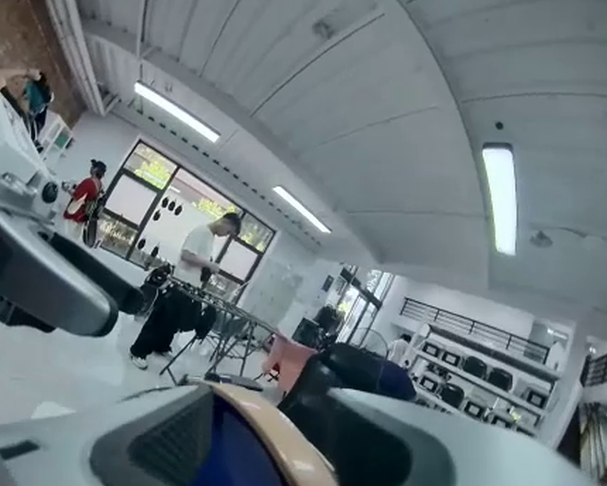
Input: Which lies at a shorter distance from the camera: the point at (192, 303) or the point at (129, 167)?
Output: I'd say the point at (192, 303).
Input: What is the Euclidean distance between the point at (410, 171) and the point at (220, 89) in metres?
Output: Just about 2.14 meters.
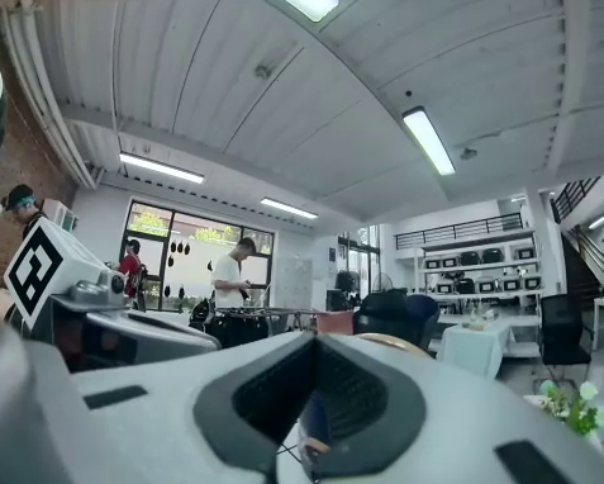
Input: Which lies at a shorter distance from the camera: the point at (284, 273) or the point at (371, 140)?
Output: I'd say the point at (371, 140).
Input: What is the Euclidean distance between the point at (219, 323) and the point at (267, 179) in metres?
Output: Just about 2.14 meters.
